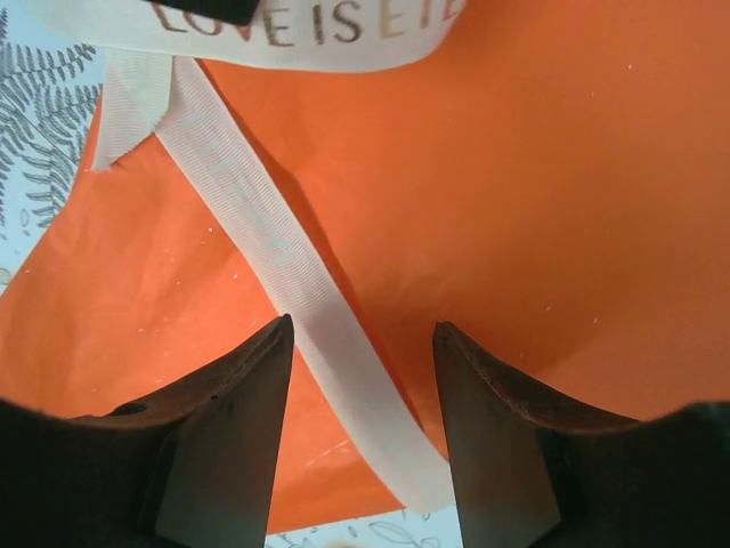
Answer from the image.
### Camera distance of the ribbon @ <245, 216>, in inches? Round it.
6 inches.

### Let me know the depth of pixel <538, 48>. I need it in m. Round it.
0.13 metres.

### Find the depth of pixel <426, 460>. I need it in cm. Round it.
16 centimetres.

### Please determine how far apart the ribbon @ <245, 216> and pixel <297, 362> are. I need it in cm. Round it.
6 centimetres.

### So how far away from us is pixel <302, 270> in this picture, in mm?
158 millimetres.

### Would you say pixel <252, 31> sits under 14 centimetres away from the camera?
Yep.

